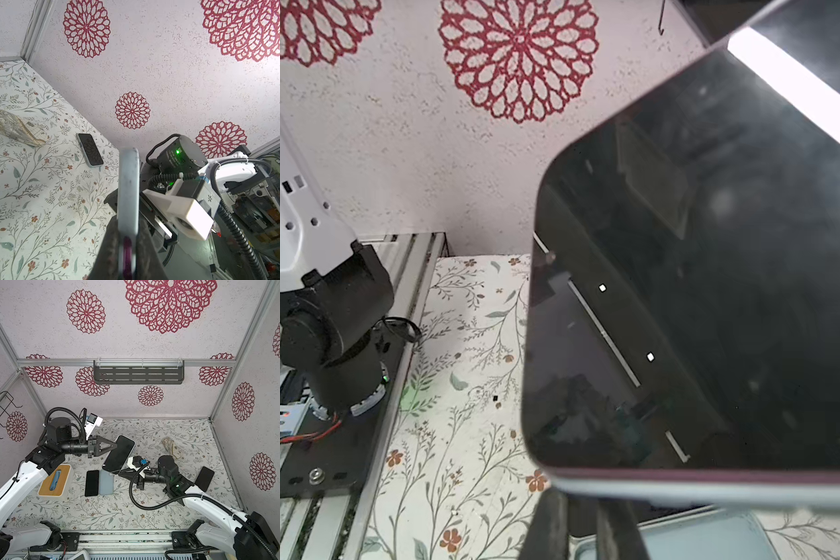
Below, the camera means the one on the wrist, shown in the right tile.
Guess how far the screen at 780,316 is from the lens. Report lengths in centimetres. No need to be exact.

Estimated at 6 centimetres.

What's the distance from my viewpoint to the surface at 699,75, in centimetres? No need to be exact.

The camera is 8 centimetres from the surface at 699,75.

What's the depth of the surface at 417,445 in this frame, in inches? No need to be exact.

It's roughly 17 inches from the lens.

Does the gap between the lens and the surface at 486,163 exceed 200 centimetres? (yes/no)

No

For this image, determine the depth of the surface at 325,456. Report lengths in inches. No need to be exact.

Its depth is about 16 inches.

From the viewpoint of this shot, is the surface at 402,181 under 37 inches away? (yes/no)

Yes

